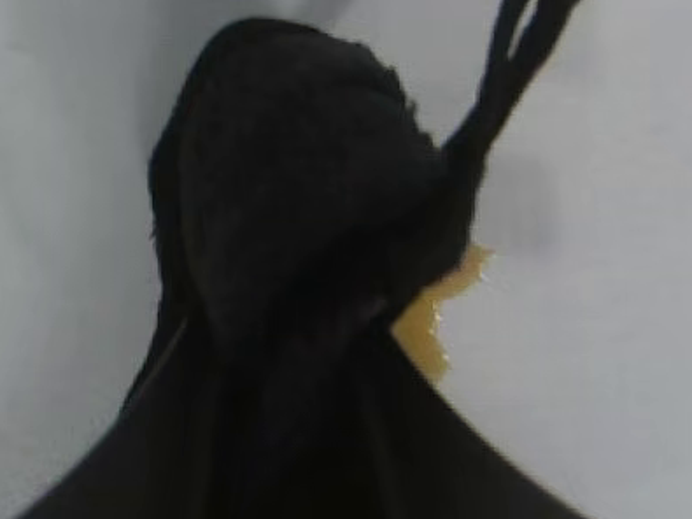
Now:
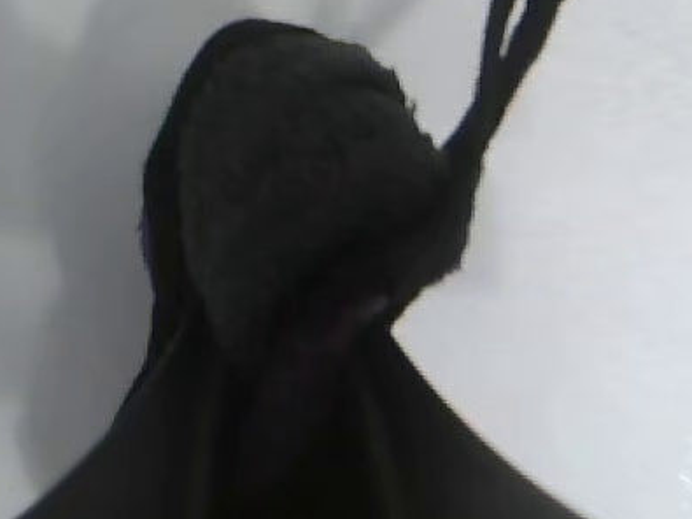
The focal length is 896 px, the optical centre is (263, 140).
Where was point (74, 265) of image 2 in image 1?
[482, 223]
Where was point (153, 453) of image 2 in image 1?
on the gripper
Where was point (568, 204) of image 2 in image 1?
out of view
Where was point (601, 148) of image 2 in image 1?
out of view
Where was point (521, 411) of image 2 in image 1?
out of view
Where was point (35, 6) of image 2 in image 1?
[479, 12]
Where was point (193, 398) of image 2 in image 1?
on the gripper
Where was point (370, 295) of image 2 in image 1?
on the gripper
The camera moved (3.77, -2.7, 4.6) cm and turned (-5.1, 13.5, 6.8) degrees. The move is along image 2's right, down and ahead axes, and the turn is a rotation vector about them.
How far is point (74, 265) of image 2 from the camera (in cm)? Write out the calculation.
In image 1: (482, 223)
Lens distortion: small
Without the rotation = (482, 223) rotated by (5.1, -13.5, -6.8) degrees = (270, 128)
Shift in x = 270 - 74 = 196 px
Pixels from centre = 270 - 263 = 7 px
Depth = (focal length · move right - pixels from centre · move ahead) / shift = (896 · 3.77 - 7 · 4.6) / 196 = (3377.92 - 32.2) / 196 = 3345.72 / 196 = 17.1 cm
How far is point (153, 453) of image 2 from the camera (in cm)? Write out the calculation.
In image 1: it moves with the camera, so can't triangulate
Estimated depth ≈ 8.3 cm
